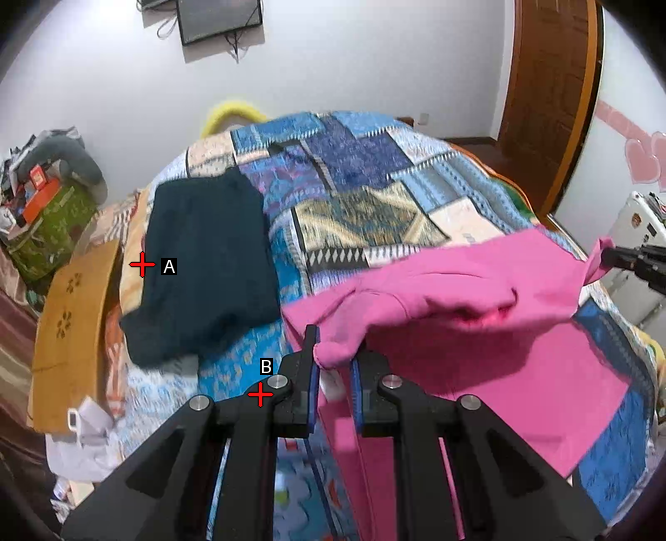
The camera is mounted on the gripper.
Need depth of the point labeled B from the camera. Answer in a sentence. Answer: It's roughly 7.2 cm from the lens.
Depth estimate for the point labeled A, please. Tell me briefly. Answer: Approximately 39.9 cm.
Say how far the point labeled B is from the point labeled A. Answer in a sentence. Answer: It comes to 48.3 cm.
